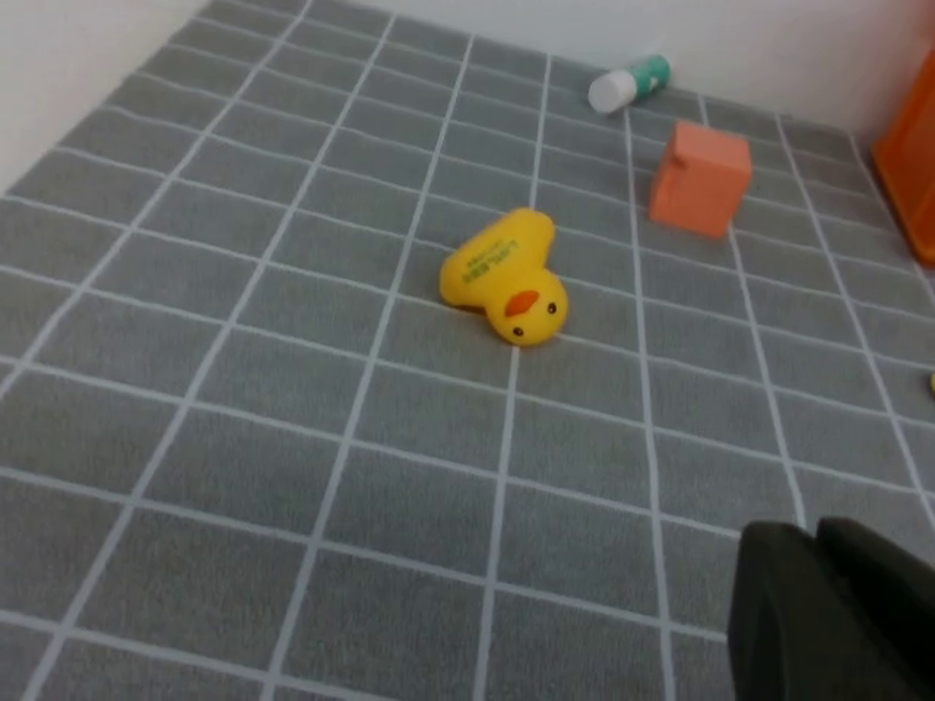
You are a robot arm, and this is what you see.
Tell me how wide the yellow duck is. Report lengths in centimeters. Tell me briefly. Probably around 4.0 cm.
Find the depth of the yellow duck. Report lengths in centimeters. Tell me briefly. Approximately 29.7 cm.
